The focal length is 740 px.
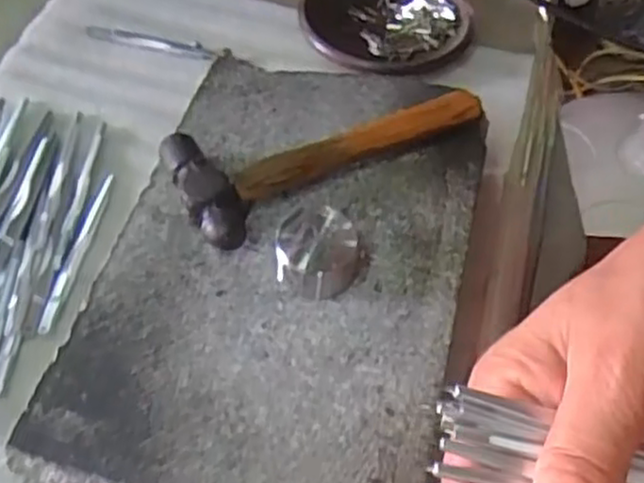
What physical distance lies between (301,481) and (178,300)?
9.2cm

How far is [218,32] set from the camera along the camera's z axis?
49.7 cm

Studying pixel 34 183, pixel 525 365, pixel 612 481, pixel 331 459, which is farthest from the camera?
pixel 34 183

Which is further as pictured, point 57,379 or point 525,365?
point 57,379

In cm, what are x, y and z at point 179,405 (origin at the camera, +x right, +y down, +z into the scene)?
(-5.4, 6.2, 28.0)

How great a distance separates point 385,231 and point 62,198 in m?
0.185

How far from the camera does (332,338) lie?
0.301 meters

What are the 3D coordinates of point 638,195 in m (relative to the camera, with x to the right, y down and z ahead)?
(0.468, -0.068, 1.076)

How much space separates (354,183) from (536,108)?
185 mm

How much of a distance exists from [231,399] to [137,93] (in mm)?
248

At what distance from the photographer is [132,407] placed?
0.919 feet

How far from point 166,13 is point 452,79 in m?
0.203

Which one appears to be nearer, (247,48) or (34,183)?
(34,183)

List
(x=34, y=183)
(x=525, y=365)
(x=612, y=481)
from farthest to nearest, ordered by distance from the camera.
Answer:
(x=34, y=183), (x=525, y=365), (x=612, y=481)

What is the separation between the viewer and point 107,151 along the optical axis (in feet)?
1.417

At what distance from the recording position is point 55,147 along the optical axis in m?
0.429

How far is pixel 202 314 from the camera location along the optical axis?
304mm

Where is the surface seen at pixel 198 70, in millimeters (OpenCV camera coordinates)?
(-79, -110, 475)

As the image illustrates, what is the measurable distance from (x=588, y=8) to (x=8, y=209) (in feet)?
4.009

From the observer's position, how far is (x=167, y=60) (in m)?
0.483

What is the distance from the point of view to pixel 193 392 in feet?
0.930

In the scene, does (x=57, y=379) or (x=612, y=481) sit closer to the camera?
(x=612, y=481)

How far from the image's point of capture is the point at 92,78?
1.543 feet
